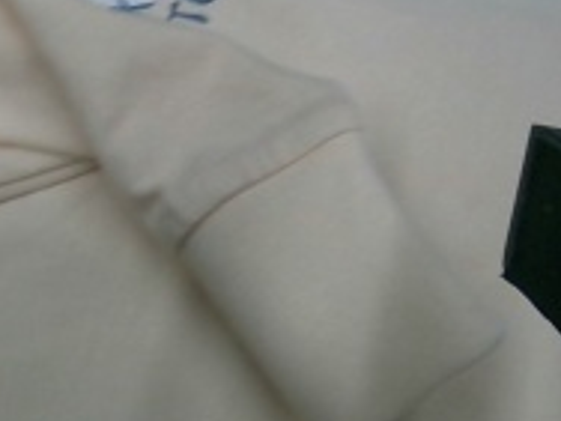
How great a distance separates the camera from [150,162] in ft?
0.502

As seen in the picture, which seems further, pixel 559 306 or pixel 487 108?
pixel 487 108

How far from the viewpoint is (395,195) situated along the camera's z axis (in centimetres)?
16.2

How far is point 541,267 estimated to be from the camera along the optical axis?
96 millimetres

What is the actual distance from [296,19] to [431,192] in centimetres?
5.9

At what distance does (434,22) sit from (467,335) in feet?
0.279

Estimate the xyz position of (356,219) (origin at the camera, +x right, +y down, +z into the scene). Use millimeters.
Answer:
(17, 2, 157)

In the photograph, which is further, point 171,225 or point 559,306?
point 171,225

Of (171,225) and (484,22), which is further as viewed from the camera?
(484,22)

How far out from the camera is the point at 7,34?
0.169 m

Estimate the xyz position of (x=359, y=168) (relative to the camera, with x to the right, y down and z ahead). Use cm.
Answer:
(1.8, -1.0, 16.1)

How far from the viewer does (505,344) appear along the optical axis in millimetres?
151

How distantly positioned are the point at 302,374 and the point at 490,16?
11.1cm

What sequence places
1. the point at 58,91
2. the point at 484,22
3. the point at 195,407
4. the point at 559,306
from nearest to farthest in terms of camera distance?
1. the point at 559,306
2. the point at 195,407
3. the point at 58,91
4. the point at 484,22

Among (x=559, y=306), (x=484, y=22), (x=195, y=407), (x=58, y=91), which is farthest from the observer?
(x=484, y=22)

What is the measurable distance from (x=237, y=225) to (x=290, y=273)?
16 millimetres

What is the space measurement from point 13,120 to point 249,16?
7.1 centimetres

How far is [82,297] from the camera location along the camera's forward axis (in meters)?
0.146

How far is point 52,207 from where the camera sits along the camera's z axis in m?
0.153

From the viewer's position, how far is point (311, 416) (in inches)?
5.61

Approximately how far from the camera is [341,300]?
15.1 centimetres

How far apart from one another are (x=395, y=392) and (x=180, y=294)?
50 millimetres

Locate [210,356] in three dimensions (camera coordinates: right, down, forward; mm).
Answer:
(-16, 32, 145)
